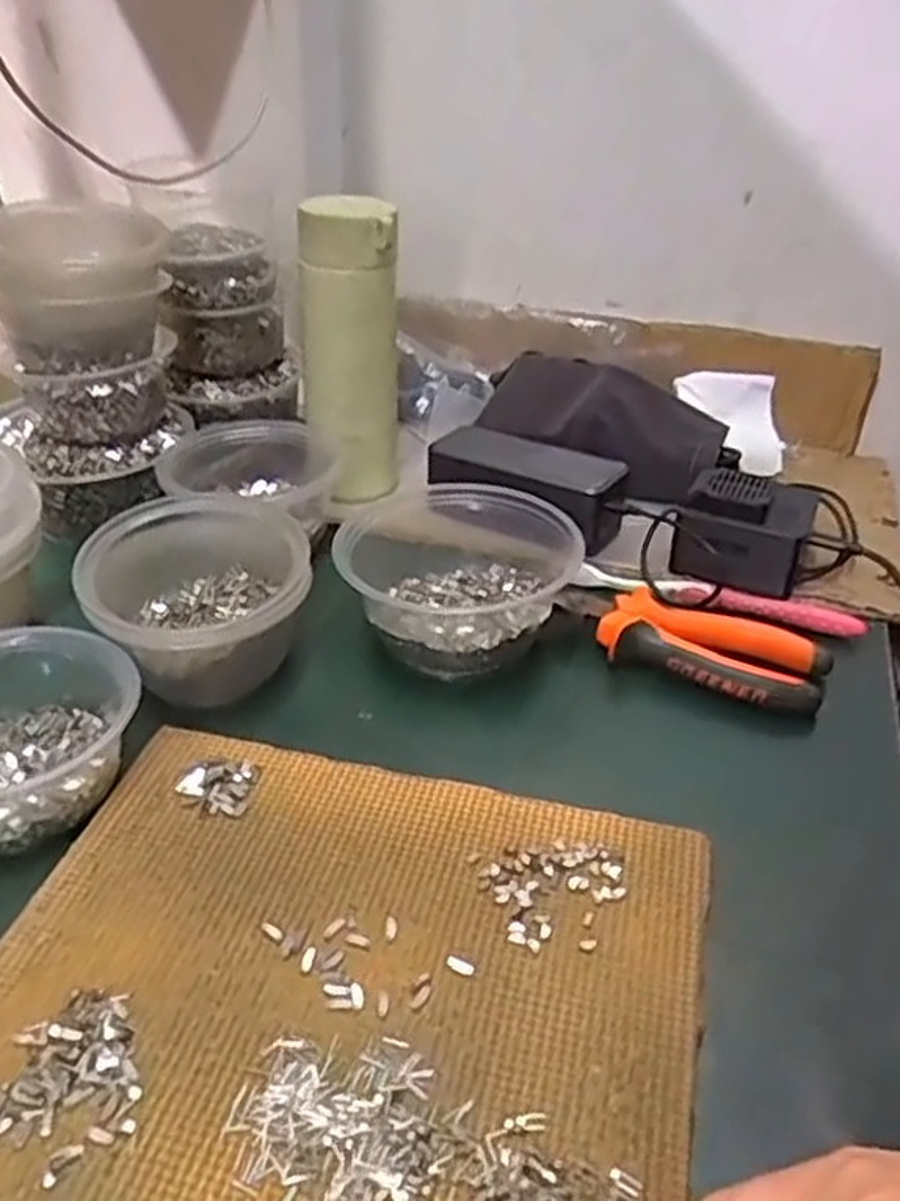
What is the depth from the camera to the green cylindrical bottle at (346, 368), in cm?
64.4
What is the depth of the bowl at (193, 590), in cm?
50.7
